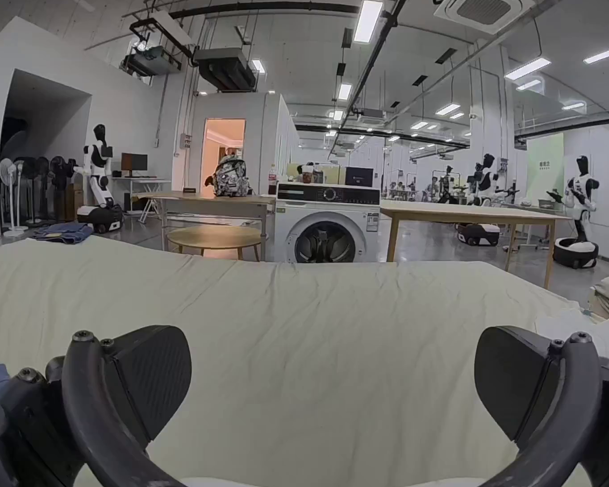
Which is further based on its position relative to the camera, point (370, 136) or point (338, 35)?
point (370, 136)

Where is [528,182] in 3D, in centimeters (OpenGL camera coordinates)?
(444.3, 105.1, -361.2)

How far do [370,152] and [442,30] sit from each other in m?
4.30

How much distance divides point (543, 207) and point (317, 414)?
506.4 centimetres

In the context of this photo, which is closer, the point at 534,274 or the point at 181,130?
the point at 534,274

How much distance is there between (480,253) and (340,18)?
6347 millimetres

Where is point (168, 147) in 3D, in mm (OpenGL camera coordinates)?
(-3329, 2165, -5298)

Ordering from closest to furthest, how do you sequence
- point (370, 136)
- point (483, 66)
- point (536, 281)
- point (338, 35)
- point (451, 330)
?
1. point (451, 330)
2. point (536, 281)
3. point (483, 66)
4. point (338, 35)
5. point (370, 136)

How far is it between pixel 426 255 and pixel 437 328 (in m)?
3.18

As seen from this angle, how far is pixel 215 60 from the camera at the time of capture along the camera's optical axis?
4.19 meters

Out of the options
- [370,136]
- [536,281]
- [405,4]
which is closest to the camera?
[536,281]

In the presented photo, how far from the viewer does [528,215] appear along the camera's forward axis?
141.7cm

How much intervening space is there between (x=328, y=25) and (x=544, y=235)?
7290 millimetres

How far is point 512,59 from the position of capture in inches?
166.65

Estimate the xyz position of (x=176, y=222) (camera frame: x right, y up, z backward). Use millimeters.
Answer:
(-2459, 328, -4490)

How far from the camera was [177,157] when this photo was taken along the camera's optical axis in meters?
5.53

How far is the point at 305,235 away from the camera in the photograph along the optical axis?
4.800 feet

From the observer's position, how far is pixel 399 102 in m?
7.62

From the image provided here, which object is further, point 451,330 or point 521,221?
point 521,221

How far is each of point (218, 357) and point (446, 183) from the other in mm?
6883

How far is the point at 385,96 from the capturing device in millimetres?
7562

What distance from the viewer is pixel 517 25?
2.22 metres

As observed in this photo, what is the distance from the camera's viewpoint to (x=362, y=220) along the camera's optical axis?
1386 millimetres
